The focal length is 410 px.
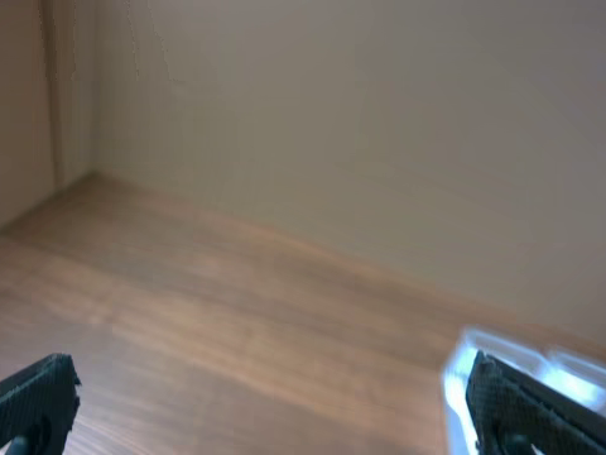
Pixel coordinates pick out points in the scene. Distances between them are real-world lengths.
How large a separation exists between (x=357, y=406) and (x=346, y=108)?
1.536ft

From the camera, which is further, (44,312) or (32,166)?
(32,166)

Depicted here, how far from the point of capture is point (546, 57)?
0.604 m

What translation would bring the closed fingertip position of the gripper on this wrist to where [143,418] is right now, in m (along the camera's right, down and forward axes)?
(-0.188, 0.201, 0.392)

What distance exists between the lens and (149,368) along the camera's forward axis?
54.3 centimetres

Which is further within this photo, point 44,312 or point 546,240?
point 546,240

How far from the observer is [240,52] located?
678mm

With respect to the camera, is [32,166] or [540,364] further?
[32,166]

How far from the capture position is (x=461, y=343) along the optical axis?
0.754 meters

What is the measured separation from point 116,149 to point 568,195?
2.799 feet

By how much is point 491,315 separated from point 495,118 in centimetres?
40.1

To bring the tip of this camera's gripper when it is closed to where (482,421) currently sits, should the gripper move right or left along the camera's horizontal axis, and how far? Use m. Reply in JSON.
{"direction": "right", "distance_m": 0.047}

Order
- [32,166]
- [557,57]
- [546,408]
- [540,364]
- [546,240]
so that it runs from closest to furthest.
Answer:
[546,408] < [557,57] < [540,364] < [32,166] < [546,240]

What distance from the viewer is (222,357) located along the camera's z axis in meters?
0.591

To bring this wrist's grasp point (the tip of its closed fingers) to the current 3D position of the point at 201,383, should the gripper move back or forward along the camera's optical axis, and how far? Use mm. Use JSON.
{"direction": "forward", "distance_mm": 453}

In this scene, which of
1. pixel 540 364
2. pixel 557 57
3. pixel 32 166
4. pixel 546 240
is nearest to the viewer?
pixel 557 57

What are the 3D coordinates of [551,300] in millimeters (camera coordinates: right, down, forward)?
(485, 142, 833)

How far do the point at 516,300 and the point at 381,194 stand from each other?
359 millimetres

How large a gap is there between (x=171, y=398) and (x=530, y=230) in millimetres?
665

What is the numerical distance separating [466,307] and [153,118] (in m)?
0.725

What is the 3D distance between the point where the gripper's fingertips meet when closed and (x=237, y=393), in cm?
50.2

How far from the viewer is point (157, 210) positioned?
832 millimetres

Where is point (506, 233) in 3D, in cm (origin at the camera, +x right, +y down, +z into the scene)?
(37.2, 1.0, 77.6)

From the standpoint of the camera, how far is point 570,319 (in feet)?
2.775

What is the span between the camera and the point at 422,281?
2.872ft

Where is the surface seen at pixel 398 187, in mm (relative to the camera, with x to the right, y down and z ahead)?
(173, -73, 765)

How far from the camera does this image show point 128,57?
720 mm
